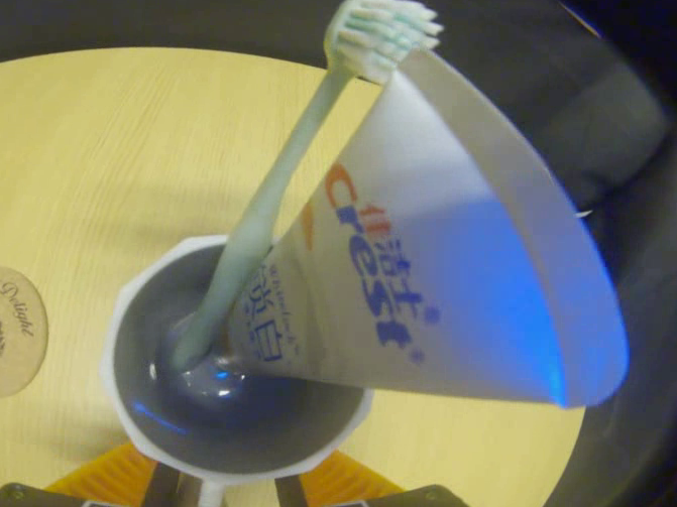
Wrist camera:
sensor-to-spot at pixel (x=347, y=225) distance:
1.8 inches
sensor-to-spot at pixel (x=134, y=104) distance:
7.8 inches
sensor-to-spot at pixel (x=28, y=474) distance:
2.8 inches
sensor-to-spot at pixel (x=211, y=156) distance:
7.8 inches
sensor-to-spot at pixel (x=120, y=112) distance:
7.4 inches
